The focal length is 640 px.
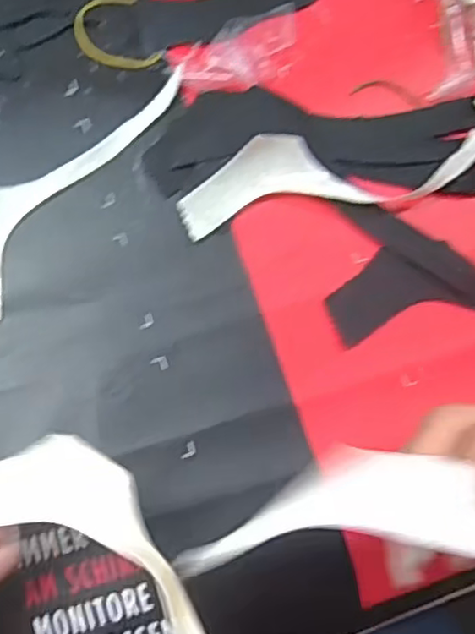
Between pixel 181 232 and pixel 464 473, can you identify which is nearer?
pixel 464 473

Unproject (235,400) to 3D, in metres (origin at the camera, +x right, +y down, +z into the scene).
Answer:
(-0.004, 0.044, 0.343)

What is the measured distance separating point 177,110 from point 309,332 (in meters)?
0.14

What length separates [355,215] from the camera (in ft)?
1.23

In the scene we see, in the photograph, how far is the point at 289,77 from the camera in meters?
0.39

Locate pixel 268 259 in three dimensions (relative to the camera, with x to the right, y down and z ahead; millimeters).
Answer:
(13, -31, 359)

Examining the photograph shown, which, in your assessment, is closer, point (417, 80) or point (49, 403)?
point (49, 403)

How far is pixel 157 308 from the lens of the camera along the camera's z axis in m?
0.34

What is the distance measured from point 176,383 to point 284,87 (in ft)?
0.60

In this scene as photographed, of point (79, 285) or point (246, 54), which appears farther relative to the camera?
point (246, 54)

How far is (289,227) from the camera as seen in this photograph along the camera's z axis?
1.193 feet

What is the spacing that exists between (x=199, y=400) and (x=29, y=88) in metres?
0.20

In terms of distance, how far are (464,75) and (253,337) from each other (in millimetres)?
197

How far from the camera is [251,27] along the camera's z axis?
1.261 feet

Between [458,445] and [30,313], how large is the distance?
0.704ft

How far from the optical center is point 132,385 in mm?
333

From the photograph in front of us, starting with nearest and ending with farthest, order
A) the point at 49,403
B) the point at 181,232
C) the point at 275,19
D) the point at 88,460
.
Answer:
the point at 88,460 < the point at 49,403 < the point at 181,232 < the point at 275,19

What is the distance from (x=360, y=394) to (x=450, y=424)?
13.5 centimetres

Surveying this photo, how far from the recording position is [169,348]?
0.34 m

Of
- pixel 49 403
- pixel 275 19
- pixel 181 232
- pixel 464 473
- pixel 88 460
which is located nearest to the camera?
pixel 464 473

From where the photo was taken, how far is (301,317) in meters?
0.36

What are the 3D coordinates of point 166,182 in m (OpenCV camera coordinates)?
(-0.042, -0.075, 0.357)

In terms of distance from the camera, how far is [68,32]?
1.201 ft
